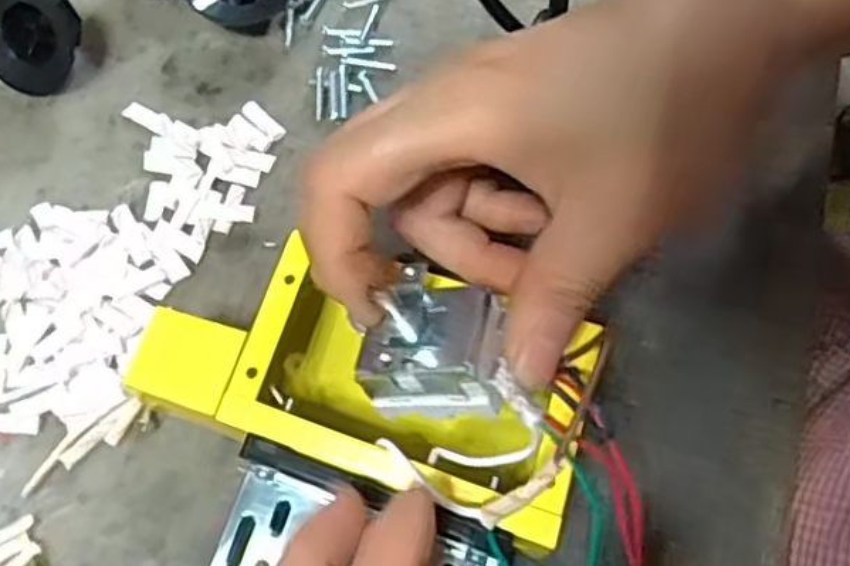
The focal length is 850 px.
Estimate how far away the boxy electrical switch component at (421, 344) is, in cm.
22.9
